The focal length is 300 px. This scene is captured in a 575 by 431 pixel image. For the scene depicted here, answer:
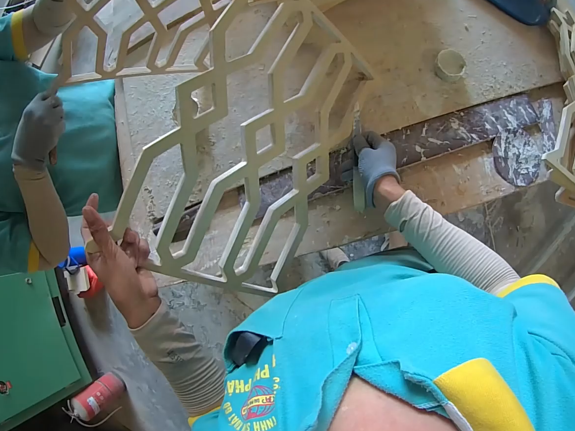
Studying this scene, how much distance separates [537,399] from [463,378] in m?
0.077

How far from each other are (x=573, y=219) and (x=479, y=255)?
4.623 feet

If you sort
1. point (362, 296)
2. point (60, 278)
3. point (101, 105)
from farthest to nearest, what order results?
point (60, 278), point (101, 105), point (362, 296)

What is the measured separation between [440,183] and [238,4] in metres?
0.442

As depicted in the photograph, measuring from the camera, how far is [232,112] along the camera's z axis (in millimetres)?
578

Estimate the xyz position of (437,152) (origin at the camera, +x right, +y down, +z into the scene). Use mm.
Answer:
(269, -113, 490)

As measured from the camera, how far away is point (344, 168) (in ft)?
1.672

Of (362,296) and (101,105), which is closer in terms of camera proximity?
(362,296)

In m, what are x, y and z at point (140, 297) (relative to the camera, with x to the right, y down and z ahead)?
(-0.161, 0.089, 0.293)

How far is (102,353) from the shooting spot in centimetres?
166.5

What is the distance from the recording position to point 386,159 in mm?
429

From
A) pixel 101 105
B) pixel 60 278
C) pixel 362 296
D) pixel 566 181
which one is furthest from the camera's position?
pixel 60 278

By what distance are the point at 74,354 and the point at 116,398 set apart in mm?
408

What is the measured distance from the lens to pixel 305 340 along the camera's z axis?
0.248 meters

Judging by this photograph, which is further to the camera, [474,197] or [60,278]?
[60,278]

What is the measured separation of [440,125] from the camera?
497 millimetres

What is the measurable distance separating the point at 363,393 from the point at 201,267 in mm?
459

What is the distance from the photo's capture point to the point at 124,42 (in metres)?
0.380

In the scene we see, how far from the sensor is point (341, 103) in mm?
534

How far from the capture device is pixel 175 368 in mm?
325

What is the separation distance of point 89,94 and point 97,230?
49.5 cm

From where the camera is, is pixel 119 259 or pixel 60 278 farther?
pixel 60 278

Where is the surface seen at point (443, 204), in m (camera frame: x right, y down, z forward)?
(0.275, -0.017, 0.486)
